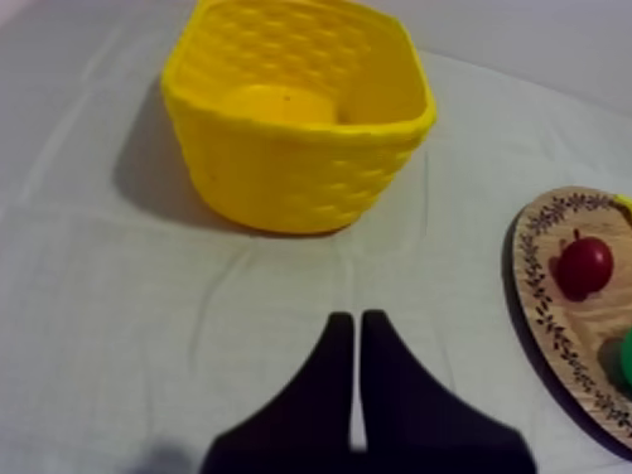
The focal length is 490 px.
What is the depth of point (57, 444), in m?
0.228
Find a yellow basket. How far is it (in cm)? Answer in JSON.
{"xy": [295, 91], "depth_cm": 49.7}
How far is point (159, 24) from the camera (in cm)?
61.6
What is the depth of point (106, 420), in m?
0.248
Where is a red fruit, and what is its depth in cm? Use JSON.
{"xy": [584, 264], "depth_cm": 39.1}
